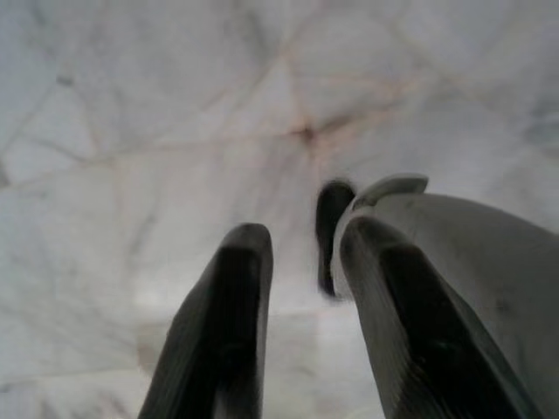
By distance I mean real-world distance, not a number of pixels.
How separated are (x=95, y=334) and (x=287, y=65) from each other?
2.109 feet

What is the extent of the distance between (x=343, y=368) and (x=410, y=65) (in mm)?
563

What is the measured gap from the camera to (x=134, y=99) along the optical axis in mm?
661

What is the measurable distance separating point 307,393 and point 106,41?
76.4 centimetres

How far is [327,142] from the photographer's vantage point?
635 millimetres

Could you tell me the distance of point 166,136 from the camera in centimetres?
66.1

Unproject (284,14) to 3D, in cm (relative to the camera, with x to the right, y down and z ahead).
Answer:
(0.2, -34.5, 62.5)

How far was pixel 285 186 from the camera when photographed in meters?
0.65

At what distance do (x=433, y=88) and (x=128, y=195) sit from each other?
0.59 meters

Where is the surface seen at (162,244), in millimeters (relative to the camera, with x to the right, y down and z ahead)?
(-232, 68, 680)

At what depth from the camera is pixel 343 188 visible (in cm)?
63.4

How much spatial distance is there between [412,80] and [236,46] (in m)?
0.32

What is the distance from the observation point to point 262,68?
0.64 m

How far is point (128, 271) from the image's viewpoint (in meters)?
0.69

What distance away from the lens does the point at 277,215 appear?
2.145ft

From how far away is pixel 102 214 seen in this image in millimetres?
687

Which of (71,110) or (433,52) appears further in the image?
(71,110)

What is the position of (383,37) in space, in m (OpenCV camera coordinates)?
(0.172, -0.298, 0.612)

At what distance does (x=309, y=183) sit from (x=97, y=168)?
0.41 meters

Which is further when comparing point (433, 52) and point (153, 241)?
point (153, 241)
